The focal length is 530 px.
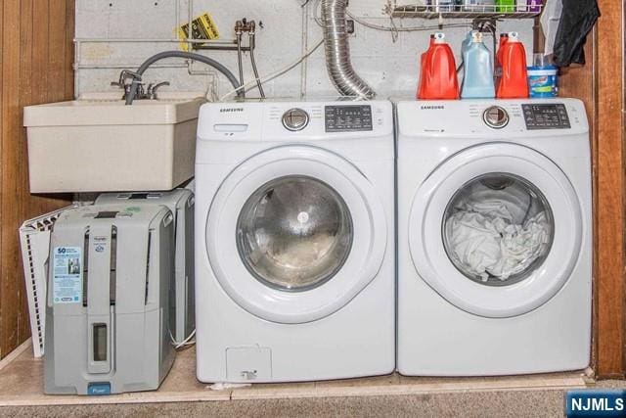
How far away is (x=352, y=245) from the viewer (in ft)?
5.51

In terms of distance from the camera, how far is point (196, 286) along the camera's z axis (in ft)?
5.57

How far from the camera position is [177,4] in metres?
2.46

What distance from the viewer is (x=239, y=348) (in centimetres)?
170

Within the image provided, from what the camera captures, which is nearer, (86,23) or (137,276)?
(137,276)

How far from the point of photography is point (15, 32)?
75.1 inches

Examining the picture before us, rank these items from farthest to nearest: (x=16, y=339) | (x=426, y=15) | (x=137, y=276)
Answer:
(x=426, y=15) > (x=16, y=339) > (x=137, y=276)

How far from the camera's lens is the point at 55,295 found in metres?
1.65

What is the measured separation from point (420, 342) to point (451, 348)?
0.34 ft

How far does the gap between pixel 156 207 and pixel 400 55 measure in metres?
1.37

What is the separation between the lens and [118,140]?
1.86 meters

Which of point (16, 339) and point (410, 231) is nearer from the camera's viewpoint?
point (410, 231)

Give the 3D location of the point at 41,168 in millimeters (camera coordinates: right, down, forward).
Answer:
(-960, -142, 1875)

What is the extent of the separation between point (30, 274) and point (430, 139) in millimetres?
1482

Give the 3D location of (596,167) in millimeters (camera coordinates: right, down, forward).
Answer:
(926, -134, 1734)

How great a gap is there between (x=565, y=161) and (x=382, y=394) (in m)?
0.94

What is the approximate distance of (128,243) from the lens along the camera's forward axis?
167 cm

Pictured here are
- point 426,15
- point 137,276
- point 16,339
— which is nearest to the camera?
point 137,276

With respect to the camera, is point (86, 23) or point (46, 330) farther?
point (86, 23)

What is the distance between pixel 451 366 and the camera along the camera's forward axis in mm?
1726

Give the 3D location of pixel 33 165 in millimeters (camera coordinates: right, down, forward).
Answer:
(-989, -152, 1877)

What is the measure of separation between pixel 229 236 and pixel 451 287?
2.33 feet

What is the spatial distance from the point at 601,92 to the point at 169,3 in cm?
186
